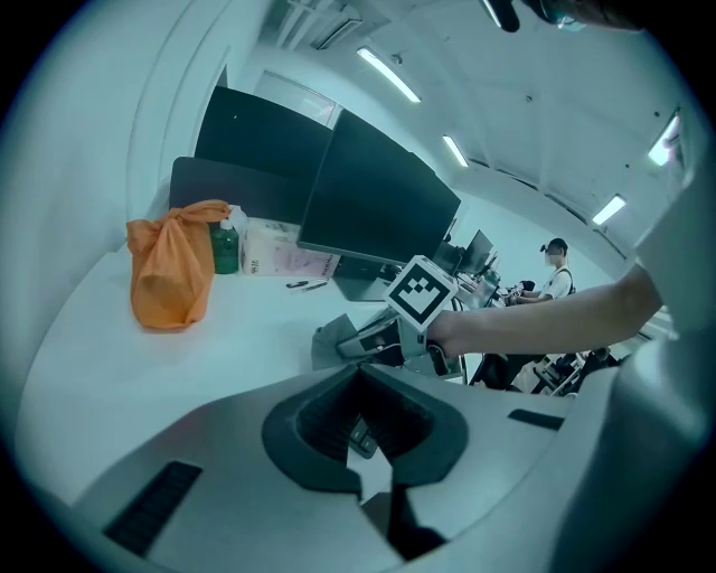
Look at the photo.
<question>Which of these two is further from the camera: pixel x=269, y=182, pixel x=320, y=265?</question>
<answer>Pixel x=320, y=265, by depth.</answer>
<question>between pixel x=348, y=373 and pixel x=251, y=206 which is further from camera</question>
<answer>Pixel x=251, y=206 is the farther one.</answer>
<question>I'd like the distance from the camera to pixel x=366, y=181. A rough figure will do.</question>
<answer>About 367 mm.</answer>
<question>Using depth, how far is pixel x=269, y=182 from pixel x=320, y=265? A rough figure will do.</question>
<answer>274 mm or so.</answer>
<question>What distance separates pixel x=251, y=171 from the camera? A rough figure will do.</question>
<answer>I'd say 331 mm.</answer>
